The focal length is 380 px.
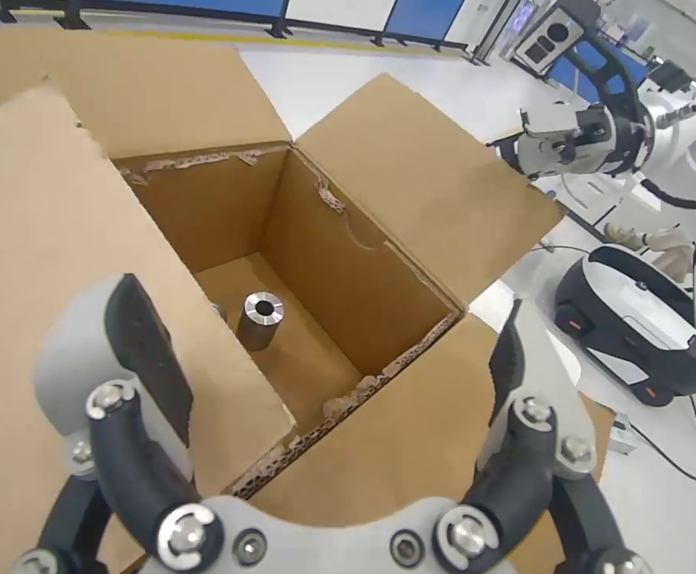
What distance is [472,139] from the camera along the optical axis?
0.357 meters

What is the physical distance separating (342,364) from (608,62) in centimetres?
38.2

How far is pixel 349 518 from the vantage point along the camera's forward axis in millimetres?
161

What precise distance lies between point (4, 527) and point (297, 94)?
8.473 ft

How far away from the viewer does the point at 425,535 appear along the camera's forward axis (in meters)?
0.061

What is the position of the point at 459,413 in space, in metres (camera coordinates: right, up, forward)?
(0.065, -0.075, 0.221)

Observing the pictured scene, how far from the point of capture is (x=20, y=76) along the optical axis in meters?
0.231

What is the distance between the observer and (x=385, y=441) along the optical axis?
0.194 metres

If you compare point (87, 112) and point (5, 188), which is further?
point (87, 112)

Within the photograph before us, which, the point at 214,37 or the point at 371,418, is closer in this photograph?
the point at 371,418

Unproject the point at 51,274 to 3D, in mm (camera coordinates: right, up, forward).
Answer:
(-135, 5, 159)

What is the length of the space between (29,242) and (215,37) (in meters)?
2.785

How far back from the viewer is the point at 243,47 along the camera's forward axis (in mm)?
2428

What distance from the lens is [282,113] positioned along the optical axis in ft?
6.923

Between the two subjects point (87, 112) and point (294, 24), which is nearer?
point (87, 112)

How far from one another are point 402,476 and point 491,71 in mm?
6070

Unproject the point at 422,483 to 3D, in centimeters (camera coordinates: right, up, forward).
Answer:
(3.7, -9.7, 18.3)

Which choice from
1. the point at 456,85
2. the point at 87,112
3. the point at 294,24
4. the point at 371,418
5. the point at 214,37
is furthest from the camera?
the point at 456,85

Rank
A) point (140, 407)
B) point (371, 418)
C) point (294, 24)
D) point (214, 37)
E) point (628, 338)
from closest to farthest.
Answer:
point (140, 407) → point (371, 418) → point (628, 338) → point (214, 37) → point (294, 24)

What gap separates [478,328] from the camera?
0.943 feet

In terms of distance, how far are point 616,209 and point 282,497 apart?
3135mm

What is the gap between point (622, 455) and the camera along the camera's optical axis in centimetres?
139.6

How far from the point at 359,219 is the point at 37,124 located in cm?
23.6
